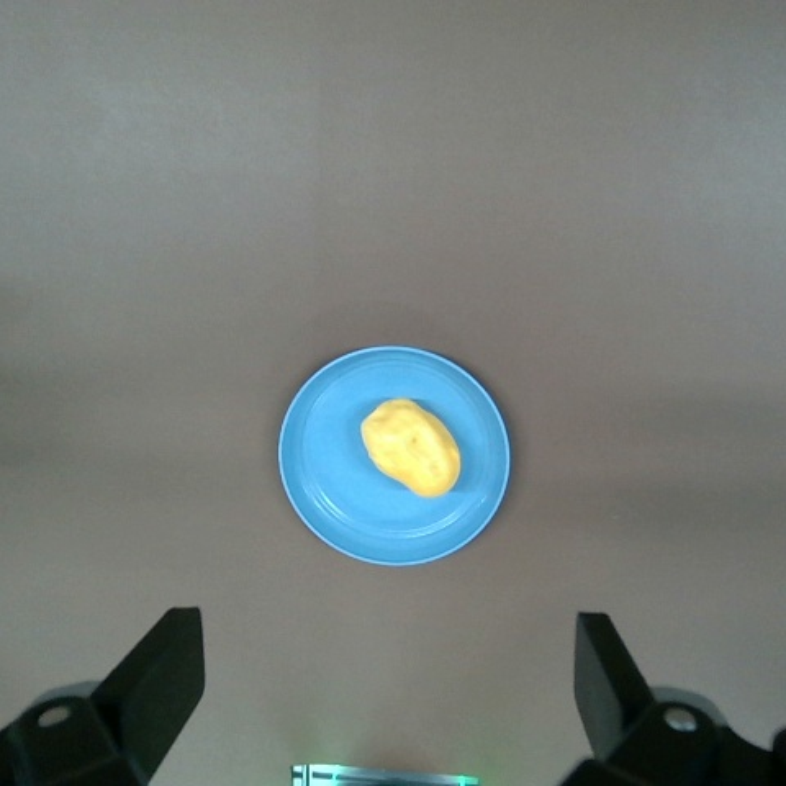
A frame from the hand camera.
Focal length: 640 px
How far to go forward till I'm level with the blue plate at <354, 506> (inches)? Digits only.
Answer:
15.8
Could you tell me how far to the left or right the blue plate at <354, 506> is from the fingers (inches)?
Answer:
left 2.3
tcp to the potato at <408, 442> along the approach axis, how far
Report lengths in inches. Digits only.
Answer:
13.3
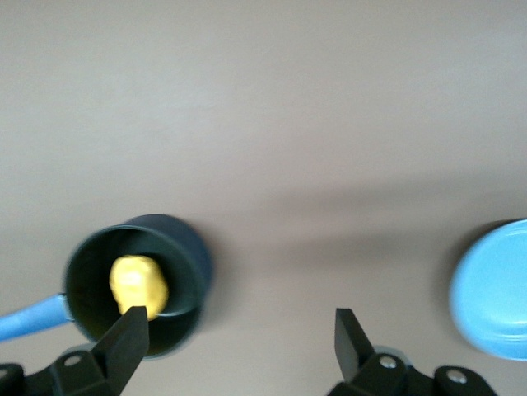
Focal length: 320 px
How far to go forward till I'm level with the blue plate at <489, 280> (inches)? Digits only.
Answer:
10.0
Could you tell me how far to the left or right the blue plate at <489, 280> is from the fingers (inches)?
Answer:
right 12.5
